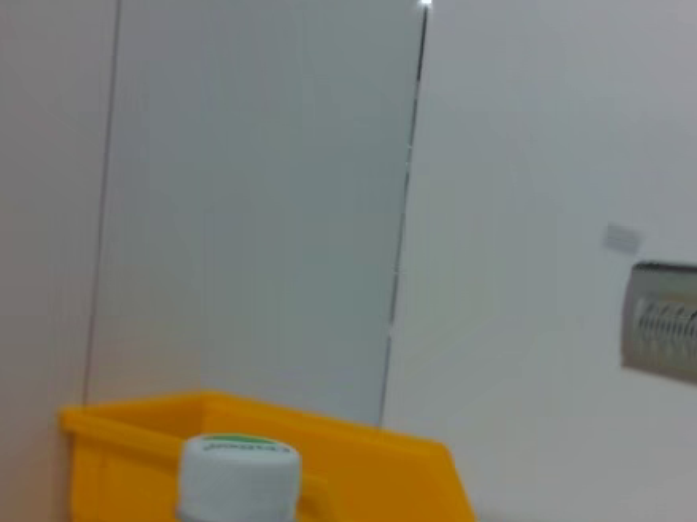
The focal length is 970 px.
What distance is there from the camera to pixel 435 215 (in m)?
0.901

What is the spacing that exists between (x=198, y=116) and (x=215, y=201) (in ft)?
0.194

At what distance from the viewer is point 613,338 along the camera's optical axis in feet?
2.722

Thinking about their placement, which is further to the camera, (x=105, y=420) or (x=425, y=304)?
(x=425, y=304)

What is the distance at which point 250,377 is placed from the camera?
28.15 inches

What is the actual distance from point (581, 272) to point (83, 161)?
1.520 ft

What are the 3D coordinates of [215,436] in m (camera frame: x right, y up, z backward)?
(-0.035, -0.046, -0.252)

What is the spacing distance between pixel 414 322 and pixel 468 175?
14.4 centimetres

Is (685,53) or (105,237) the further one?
(685,53)

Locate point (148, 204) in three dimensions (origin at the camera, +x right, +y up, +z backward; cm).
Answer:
(-12.4, 3.5, -59.6)

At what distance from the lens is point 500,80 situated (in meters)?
0.874

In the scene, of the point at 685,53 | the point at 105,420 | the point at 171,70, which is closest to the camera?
the point at 105,420

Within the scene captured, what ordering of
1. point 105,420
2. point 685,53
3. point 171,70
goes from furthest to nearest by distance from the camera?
point 685,53
point 171,70
point 105,420

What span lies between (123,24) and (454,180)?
1.331ft

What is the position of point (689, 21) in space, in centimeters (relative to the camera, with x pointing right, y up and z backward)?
(27.1, 19.1, -80.6)

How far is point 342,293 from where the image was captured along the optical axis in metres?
0.828

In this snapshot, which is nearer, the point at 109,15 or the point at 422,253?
the point at 109,15

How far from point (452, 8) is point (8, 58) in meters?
0.500

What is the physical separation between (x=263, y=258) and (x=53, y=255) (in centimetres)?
21.2

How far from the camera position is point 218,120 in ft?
2.136

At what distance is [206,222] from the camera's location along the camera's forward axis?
2.129 ft

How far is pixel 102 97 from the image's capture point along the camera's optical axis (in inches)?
21.75

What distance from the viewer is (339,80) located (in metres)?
0.789
